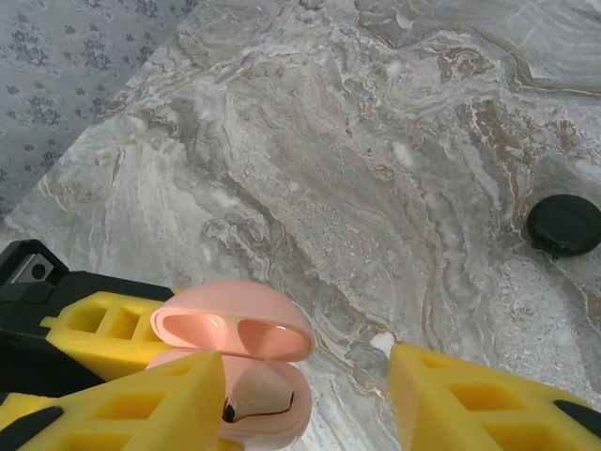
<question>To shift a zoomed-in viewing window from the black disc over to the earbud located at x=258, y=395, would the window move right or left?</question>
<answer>left</answer>
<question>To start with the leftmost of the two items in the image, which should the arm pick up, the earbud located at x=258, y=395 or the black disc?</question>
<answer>the earbud</answer>
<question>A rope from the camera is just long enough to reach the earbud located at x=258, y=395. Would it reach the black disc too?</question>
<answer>no</answer>
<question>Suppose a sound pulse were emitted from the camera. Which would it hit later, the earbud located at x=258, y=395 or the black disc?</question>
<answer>the black disc</answer>
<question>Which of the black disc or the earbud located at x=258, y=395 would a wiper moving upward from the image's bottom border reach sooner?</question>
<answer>the earbud</answer>
